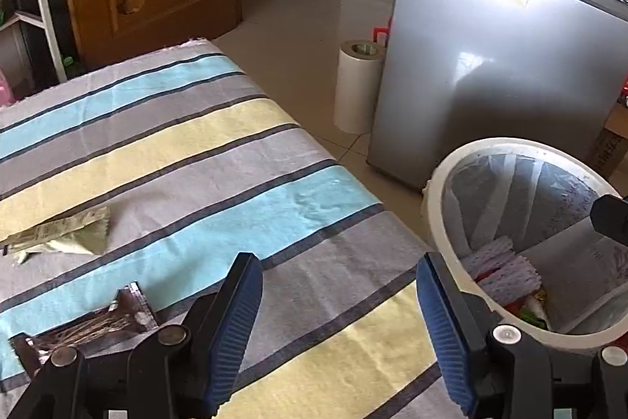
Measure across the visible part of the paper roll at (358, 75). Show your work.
Actual size: about 27.4 cm
Edge pixels: (349, 133), (364, 39)
Size in pixels = sqrt((364 - 349)^2 + (133 - 39)^2) = 95 px
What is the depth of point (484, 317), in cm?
8.3
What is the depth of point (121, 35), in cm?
108.0
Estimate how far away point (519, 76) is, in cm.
64.7
